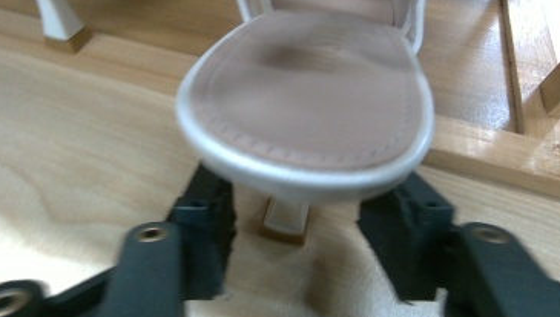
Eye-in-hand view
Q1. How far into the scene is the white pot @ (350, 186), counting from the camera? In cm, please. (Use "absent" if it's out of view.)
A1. absent

Q2. Where in the image do you see any thin heel stem, and how far from the camera (in cm)? (Use "absent" if it's out of view.)
A2. (286, 219), 12 cm

Q3. Between the point at (528, 244) and the point at (545, 78), which is at greater depth?
A3. I'd go with the point at (545, 78).

